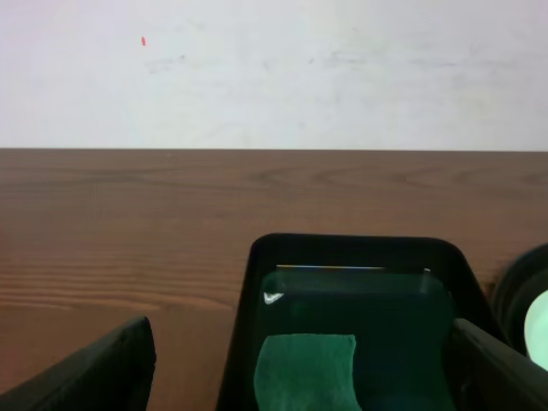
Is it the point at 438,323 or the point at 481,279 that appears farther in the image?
the point at 481,279

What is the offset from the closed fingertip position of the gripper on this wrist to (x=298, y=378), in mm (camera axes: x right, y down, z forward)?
(10, 76, 140)

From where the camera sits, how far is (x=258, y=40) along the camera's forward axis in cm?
52.5

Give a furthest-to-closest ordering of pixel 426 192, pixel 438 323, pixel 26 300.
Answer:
pixel 426 192 → pixel 26 300 → pixel 438 323

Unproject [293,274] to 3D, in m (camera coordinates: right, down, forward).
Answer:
(0.020, 0.066, 0.354)

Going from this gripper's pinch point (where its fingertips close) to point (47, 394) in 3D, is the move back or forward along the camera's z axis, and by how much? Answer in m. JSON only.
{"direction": "back", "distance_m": 0.035}

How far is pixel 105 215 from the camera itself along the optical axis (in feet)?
1.504

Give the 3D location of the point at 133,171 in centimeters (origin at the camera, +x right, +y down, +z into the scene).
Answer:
(-20.4, -4.9, 55.6)

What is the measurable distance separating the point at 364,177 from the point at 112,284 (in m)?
0.348

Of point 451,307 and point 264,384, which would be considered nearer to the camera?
point 264,384

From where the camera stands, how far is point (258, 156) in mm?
590

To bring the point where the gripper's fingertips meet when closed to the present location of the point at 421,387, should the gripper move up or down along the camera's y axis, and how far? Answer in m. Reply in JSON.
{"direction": "down", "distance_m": 0.094}

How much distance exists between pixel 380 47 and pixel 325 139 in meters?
0.159

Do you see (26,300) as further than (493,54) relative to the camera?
No

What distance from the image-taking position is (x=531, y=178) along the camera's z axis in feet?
1.676

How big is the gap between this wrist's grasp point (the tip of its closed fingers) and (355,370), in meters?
0.200

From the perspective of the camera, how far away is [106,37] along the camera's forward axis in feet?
1.758

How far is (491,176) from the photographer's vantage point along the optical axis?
20.49 inches

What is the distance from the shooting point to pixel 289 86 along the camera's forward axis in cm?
55.6

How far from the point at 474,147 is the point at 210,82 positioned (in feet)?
1.430

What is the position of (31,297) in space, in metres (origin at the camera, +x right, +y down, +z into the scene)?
(-0.217, 0.082, 0.346)

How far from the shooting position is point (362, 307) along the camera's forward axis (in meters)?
0.316

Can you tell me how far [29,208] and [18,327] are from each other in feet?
0.689

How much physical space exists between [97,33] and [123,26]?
0.040 meters

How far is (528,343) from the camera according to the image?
25.6 centimetres

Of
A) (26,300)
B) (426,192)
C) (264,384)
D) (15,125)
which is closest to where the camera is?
(264,384)

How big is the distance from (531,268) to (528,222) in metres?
0.109
